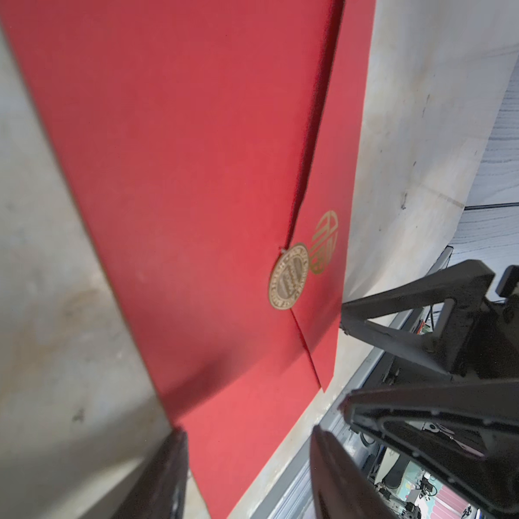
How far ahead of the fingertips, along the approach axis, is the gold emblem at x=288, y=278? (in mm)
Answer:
34 millimeters more.
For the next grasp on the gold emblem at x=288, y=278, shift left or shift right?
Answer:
The answer is right.
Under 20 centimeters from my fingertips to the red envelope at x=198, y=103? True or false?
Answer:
True.
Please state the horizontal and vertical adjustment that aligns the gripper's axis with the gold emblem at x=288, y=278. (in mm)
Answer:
Move 17 millimeters right and 38 millimeters up.
